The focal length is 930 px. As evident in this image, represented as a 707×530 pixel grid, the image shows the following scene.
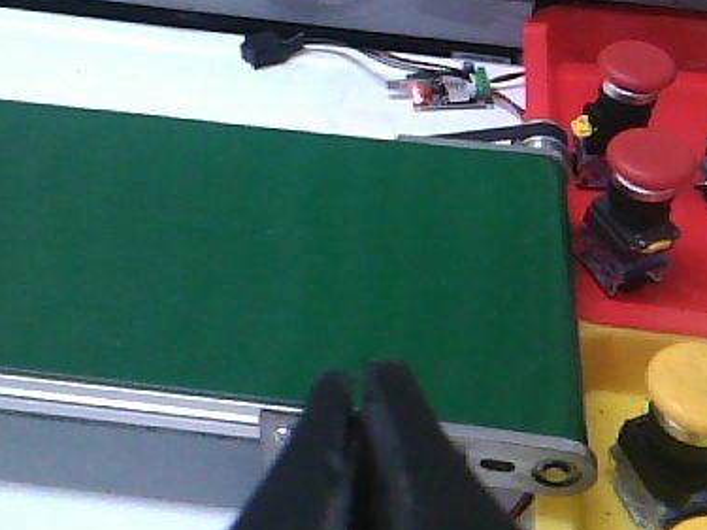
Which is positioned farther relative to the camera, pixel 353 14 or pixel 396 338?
pixel 353 14

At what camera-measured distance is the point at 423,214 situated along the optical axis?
0.387 meters

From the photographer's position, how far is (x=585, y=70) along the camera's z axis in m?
0.571

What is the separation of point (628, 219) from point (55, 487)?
26.8cm

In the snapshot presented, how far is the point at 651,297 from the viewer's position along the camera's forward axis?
17.59 inches

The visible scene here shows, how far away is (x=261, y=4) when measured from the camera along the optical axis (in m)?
0.594

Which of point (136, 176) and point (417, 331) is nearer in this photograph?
point (417, 331)

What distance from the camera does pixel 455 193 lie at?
396mm

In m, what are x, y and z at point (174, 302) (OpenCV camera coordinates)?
(-0.067, 0.014, 0.349)

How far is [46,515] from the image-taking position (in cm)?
36.8

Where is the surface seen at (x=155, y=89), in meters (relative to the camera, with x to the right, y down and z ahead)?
(-0.121, -0.107, 0.559)

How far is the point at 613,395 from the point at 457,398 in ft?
0.383

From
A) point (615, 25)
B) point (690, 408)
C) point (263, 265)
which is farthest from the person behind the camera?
point (615, 25)

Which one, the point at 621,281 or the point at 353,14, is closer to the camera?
the point at 621,281

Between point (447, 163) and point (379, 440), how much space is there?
321 millimetres

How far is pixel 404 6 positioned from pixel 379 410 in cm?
50.7

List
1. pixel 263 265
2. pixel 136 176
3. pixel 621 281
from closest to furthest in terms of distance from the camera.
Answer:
pixel 263 265
pixel 136 176
pixel 621 281

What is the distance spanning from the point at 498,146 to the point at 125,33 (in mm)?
298

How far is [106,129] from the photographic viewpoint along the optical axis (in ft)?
1.367

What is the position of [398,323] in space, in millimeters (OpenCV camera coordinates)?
(17, 21, 347)

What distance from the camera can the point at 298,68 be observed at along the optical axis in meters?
0.578

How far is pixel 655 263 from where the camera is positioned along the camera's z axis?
43.2 cm

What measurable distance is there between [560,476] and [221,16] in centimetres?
40.3
